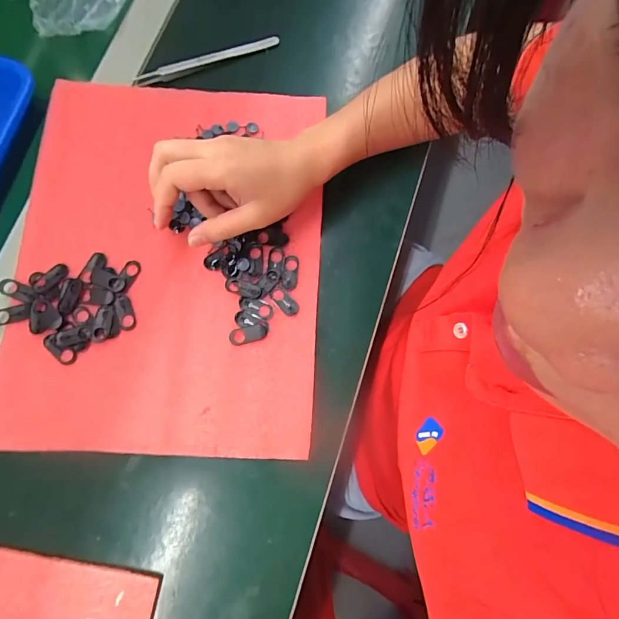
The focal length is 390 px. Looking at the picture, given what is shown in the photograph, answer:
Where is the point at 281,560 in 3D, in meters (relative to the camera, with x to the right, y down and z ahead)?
(-0.022, 0.198, 0.306)

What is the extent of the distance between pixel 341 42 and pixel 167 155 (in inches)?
20.48

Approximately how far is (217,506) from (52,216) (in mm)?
294

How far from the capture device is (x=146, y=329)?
336 mm

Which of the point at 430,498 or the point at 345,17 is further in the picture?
the point at 345,17

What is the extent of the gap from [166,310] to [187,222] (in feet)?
0.27

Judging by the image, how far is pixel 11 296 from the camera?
33.4 cm

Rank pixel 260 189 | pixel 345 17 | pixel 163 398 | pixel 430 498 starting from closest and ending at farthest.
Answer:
pixel 430 498
pixel 260 189
pixel 163 398
pixel 345 17

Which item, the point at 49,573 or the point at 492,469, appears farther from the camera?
the point at 49,573

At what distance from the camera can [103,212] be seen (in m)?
0.36

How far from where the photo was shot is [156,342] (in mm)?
335

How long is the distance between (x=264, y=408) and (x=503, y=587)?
0.20 metres

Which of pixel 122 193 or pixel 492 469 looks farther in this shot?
pixel 122 193

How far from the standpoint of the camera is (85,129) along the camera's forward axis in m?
0.36

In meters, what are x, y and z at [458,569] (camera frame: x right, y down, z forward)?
(0.080, 0.140, 0.209)

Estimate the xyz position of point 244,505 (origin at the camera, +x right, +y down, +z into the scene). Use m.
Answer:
(-0.053, 0.158, 0.314)

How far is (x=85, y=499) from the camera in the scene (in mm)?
312

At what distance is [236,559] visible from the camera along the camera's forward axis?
30.5 centimetres

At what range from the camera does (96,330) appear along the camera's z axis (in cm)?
32.9

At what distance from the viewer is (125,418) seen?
0.32 meters

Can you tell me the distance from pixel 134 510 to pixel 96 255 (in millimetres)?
215

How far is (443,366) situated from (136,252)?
0.28m

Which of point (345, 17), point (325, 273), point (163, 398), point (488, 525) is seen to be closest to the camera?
point (488, 525)
